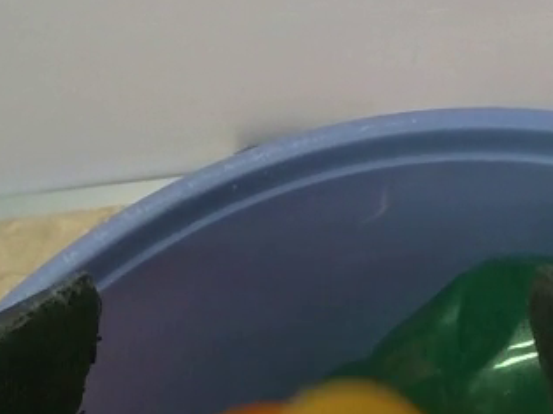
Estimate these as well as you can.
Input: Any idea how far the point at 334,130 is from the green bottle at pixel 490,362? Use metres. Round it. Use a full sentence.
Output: Measured point to point, the point at 334,130 and the green bottle at pixel 490,362 are 0.06 m apart.
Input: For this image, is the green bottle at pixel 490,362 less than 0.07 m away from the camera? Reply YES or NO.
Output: NO.
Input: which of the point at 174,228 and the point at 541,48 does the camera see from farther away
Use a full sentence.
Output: Comparing how far the point at 174,228 and the point at 541,48 are from the camera, the farther is the point at 541,48.
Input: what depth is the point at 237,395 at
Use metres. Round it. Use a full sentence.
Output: The point at 237,395 sits 0.20 m from the camera.
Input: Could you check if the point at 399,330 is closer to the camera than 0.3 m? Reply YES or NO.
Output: YES.
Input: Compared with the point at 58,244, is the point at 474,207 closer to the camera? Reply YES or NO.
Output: YES.
